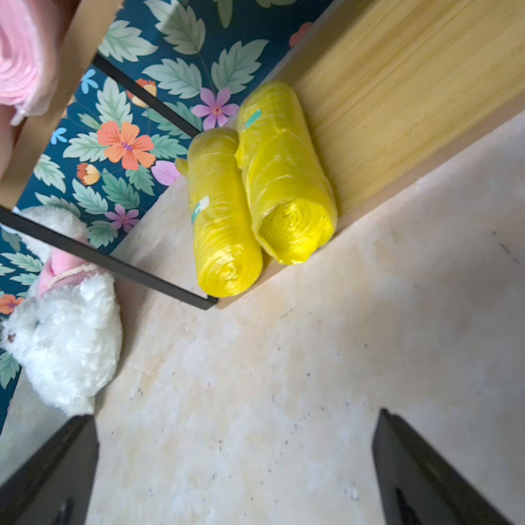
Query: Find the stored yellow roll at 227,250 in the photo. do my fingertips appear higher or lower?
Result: lower
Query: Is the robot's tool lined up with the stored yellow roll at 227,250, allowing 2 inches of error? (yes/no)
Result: yes
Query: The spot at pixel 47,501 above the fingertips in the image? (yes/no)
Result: no
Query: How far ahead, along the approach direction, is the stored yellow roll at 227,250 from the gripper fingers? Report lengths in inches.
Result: 5.3
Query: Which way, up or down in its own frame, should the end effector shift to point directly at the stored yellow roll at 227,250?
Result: down
